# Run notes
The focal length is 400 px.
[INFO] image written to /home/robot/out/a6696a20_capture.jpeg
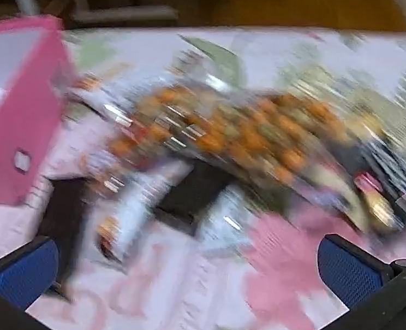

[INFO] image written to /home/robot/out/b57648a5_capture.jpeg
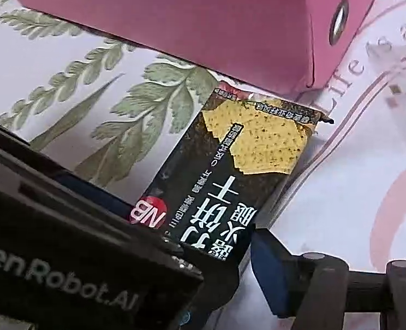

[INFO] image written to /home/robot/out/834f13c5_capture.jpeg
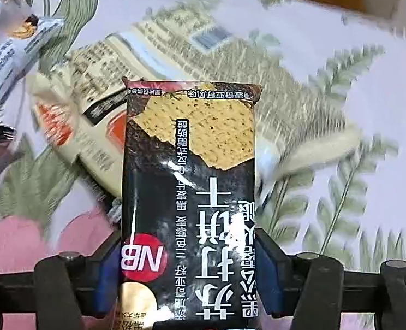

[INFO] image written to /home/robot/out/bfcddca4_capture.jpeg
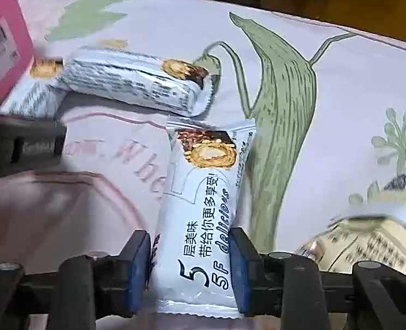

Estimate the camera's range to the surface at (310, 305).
7.5 centimeters.
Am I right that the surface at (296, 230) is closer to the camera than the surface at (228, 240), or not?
No.
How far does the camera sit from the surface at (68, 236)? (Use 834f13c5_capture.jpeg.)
20.5 centimeters.
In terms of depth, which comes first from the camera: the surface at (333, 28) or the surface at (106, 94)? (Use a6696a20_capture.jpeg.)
The surface at (106, 94).
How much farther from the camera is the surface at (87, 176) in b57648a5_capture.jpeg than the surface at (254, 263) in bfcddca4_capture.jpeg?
12.2 centimeters.
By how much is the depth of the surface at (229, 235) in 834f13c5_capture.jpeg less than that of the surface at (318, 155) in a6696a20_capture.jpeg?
19.3 centimeters.
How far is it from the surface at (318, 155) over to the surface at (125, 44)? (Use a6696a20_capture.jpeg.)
37.1 centimeters.
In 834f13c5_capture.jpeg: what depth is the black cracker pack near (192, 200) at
13.7 centimeters.
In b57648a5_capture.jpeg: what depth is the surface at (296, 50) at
18.4 centimeters.
